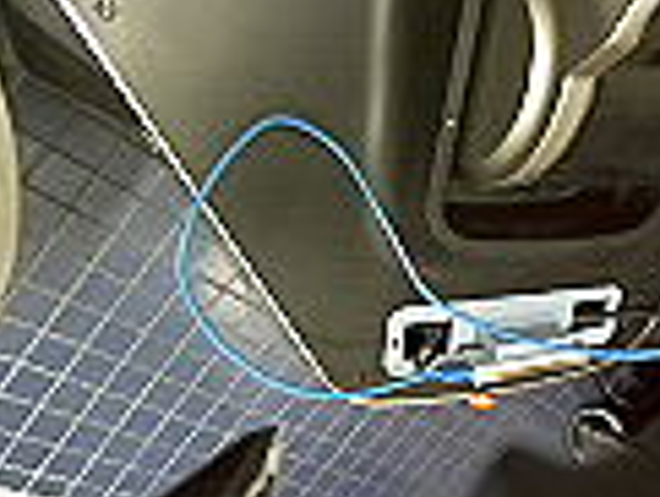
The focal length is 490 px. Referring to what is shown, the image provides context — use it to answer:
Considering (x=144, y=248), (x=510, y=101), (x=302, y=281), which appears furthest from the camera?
(x=144, y=248)

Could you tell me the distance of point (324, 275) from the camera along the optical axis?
1.024 ft

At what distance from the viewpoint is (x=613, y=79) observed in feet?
0.729

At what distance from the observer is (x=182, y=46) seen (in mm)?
248

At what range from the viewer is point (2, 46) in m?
0.477

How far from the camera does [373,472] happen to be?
87.5 cm

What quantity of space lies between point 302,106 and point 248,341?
47.9 centimetres

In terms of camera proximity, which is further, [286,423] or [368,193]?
[286,423]

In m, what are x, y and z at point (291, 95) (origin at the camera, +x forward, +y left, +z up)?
(0.272, 0.021, 0.085)

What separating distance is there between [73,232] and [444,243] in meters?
0.447

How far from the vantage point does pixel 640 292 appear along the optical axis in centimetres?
41.7

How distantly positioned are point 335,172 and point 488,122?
91 mm

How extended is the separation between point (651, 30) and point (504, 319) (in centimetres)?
22.8

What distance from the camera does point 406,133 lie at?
290mm

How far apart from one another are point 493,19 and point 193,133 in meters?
0.167

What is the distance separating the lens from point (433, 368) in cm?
34.6

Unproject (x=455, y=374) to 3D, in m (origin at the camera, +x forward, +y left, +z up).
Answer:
(0.339, -0.089, -0.089)

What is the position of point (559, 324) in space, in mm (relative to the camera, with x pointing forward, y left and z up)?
(385, -186, -62)

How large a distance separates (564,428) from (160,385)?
846 mm

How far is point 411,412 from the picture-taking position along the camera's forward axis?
2.785ft

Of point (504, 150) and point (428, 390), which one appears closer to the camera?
point (504, 150)

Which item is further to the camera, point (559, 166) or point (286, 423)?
point (286, 423)

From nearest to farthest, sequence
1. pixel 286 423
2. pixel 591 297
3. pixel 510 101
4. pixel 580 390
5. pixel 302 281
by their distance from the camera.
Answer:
pixel 510 101 → pixel 302 281 → pixel 591 297 → pixel 286 423 → pixel 580 390
